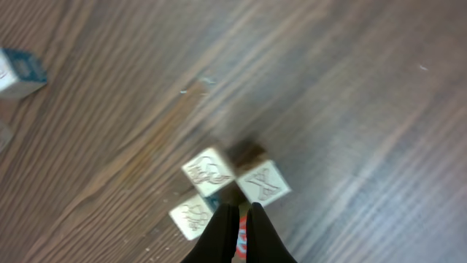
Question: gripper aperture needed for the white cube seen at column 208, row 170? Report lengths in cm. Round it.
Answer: 3 centimetres

